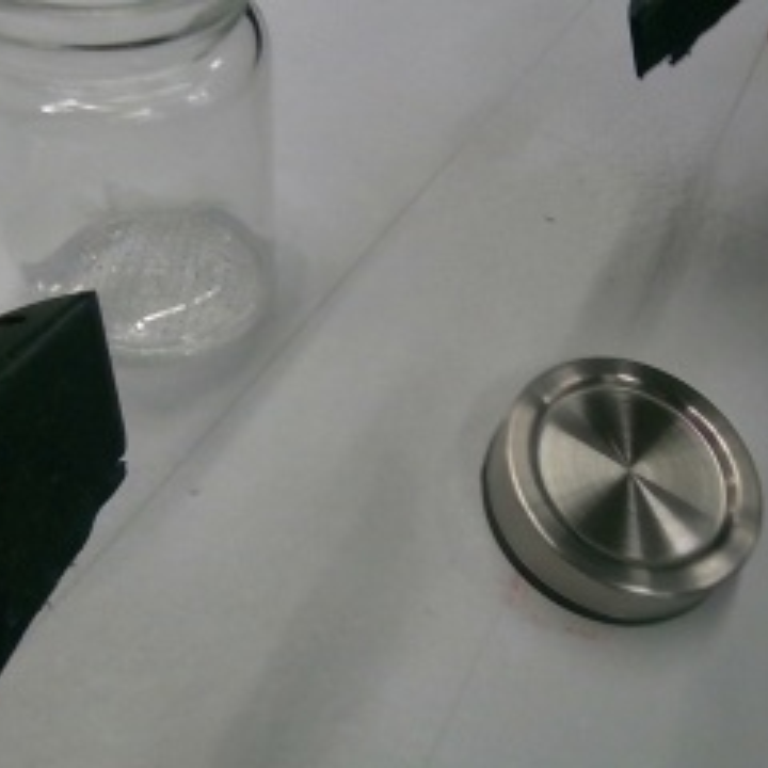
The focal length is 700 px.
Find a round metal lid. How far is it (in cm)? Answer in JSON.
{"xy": [622, 488], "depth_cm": 17.9}
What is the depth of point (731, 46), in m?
0.38
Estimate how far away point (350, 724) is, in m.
0.15
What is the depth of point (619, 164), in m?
0.29
